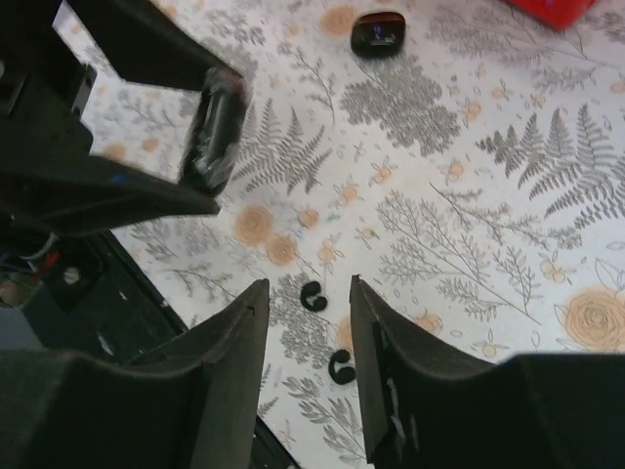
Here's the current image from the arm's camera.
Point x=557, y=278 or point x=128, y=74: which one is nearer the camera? point x=128, y=74
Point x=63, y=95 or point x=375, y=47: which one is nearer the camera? point x=63, y=95
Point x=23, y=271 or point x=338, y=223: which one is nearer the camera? point x=338, y=223
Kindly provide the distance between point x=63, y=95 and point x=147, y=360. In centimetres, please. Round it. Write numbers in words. eighteen centimetres
